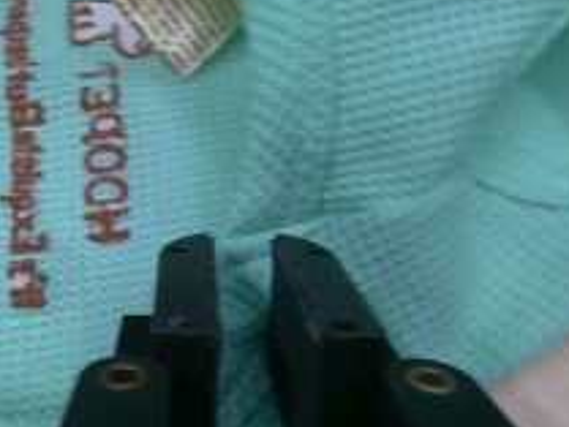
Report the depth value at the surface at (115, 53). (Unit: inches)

4.8 in

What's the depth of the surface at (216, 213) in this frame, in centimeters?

10.7 cm

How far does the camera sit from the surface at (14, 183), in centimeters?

10.5 cm

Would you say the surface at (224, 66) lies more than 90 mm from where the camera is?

yes

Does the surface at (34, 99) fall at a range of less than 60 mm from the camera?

no

